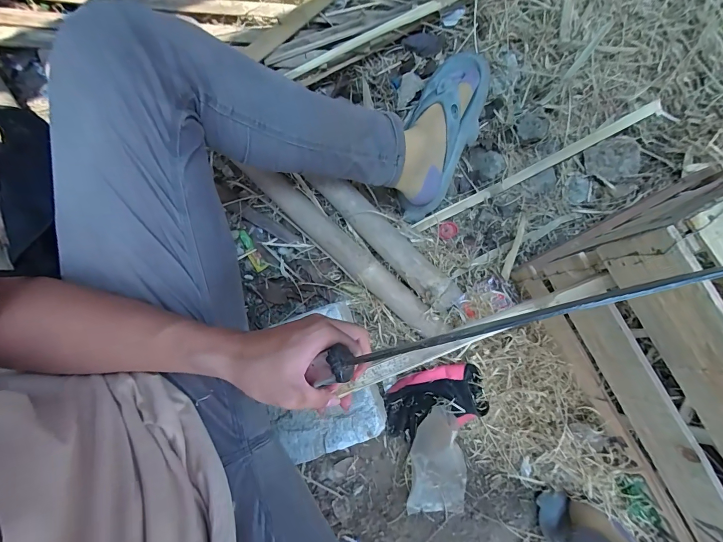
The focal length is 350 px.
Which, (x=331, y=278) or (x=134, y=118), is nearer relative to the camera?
(x=134, y=118)

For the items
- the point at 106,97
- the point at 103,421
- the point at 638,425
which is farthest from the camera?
the point at 638,425

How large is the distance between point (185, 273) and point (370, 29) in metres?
0.532

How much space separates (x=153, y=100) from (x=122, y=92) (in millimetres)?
26

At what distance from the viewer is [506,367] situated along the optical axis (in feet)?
1.823

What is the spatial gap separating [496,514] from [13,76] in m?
1.123

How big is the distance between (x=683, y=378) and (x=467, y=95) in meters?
0.481

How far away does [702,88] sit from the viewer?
0.638 m

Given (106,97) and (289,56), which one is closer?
(106,97)

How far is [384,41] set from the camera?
657 millimetres

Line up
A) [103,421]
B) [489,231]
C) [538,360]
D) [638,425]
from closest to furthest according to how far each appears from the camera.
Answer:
[103,421], [638,425], [538,360], [489,231]

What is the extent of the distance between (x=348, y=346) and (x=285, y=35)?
56.7cm

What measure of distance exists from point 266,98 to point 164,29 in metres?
0.118

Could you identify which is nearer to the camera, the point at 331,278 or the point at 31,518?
the point at 31,518

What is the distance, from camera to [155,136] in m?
0.341

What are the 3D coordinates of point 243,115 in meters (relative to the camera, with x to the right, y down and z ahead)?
(-0.139, -0.184, 0.411)

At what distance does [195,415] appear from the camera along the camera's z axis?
33.6 centimetres

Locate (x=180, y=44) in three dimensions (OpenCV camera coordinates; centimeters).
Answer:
(-18.0, -22.6, 34.8)

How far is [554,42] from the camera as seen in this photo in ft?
2.151

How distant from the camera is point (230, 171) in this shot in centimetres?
64.4

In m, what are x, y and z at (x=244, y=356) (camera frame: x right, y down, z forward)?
(-0.099, 0.073, 0.296)

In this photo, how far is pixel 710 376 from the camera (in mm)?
309

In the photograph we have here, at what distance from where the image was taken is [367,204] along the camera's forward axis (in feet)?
1.927
